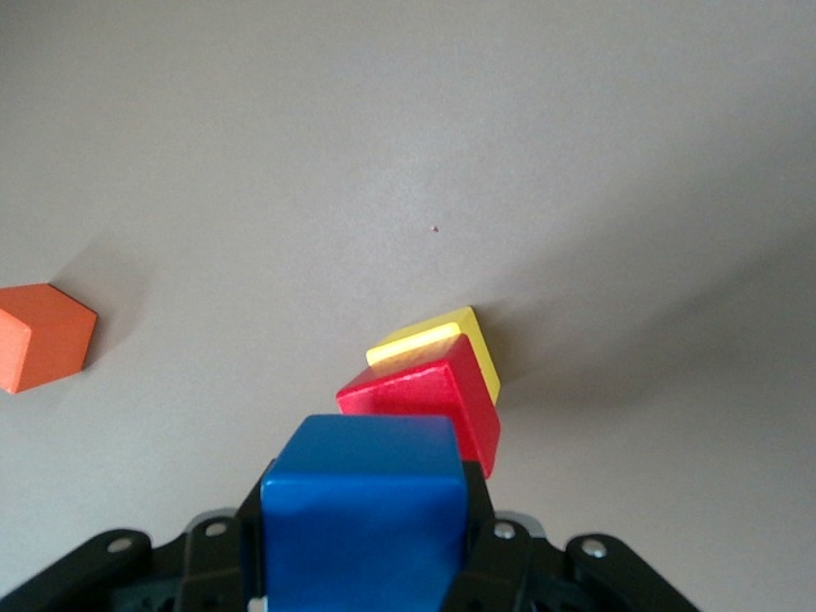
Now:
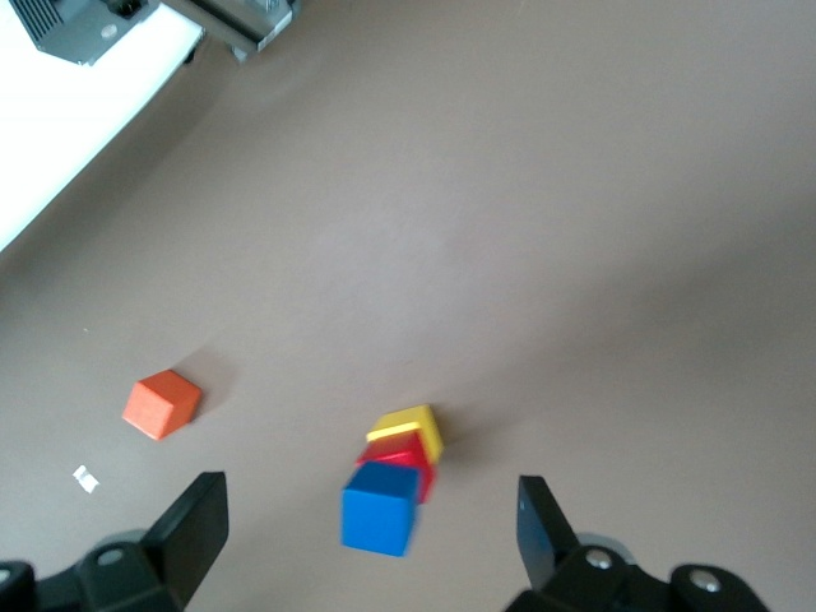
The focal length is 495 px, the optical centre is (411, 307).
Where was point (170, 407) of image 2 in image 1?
[28, 332]
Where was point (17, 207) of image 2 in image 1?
out of view
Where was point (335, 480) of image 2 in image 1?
hidden
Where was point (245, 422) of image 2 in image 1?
[168, 362]
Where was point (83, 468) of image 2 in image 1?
out of view
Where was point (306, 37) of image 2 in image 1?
out of view
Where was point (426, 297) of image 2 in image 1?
[465, 103]
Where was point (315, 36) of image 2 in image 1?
out of view
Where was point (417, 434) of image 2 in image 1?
[460, 342]
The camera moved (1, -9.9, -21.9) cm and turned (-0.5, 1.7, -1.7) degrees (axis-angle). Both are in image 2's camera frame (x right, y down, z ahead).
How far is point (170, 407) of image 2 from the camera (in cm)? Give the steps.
Match in image 1: (28, 332)
Lens distortion: small
With the camera's turn undone = (28, 332) rotated by (0.5, -1.7, 1.7) degrees = (4, 316)
Parallax in x = 4 - 170 = -166 px
Pixels from centre = 4 - 411 = -407 px
Depth = (focal length × move right - pixels from centre × move ahead) / parallax = (495 × 1 - (-407) × (-21.9)) / (-166) = (495 - 8913.3) / (-166) = -8418.3 / (-166) = 50.7 cm
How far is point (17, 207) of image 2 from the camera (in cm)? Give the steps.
Match in image 1: out of view, so can't triangulate
Depth by eye ≈ 54.3 cm
